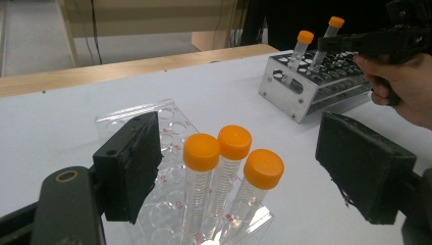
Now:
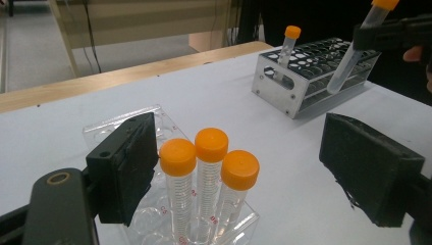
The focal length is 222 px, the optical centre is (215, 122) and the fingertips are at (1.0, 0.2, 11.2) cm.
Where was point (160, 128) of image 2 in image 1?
[172, 123]
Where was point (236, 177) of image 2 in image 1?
[261, 175]
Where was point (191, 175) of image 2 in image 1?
[212, 171]
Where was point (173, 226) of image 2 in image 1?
[184, 221]
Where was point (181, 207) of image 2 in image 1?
[197, 203]
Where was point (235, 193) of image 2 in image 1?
[255, 192]
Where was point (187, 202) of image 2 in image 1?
[204, 198]
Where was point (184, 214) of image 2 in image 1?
[199, 211]
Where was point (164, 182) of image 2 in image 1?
[181, 177]
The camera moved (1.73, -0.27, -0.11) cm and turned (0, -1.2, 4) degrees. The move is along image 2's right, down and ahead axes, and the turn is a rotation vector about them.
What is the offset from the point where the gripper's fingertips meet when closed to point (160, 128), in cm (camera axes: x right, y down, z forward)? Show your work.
Same point in image 1: (172, 123)
Lens distortion: small
Without the rotation = (172, 123) rotated by (0, 1.2, -4) degrees = (177, 126)
Shift in x = 177 - 160 = 17 px
Pixels from centre = 177 - 215 = -38 px
Depth = (focal length * move right - pixels from centre * move ahead) / shift = (222 * 1.73 - (-38) * (-0.11)) / 17 = (384.06 - 4.18) / 17 = 379.88 / 17 = 22.3 cm
Right of the camera = (x - centre x) * depth / focal length = (160 - 215) * 22.3 / 222 = -5.5 cm
Down from the camera = (y - centre y) * depth / focal length = (128 - 122) * 22.3 / 222 = 0.6 cm
From the fingertips = (right, down, depth) - fingertips = (-5.5, 0.6, 22.3) - (1.0, 0.2, 11.2) = (-6.5, 0.4, 11.1) cm
If I closed now, would that point be between the fingertips? no
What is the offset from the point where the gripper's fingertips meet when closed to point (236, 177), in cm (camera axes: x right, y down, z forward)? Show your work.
Same point in image 1: (261, 175)
Lens distortion: small
Without the rotation = (261, 175) rotated by (0, 1.2, -4) degrees = (269, 172)
Shift in x = 269 - 236 = 33 px
Pixels from centre = 269 - 215 = 54 px
Depth = (focal length * move right - pixels from centre * move ahead) / shift = (222 * 1.73 - 54 * (-0.11)) / 33 = (384.06 - (-5.94)) / 33 = 390 / 33 = 11.8 cm
Right of the camera = (x - centre x) * depth / focal length = (236 - 215) * 11.8 / 222 = 1.1 cm
Down from the camera = (y - centre y) * depth / focal length = (177 - 122) * 11.8 / 222 = 2.9 cm
From the fingertips = (right, down, depth) - fingertips = (1.1, 2.9, 11.8) - (1.0, 0.2, 11.2) = (0.1, 2.7, 0.6) cm
If I closed now, would that point be between the fingertips? no
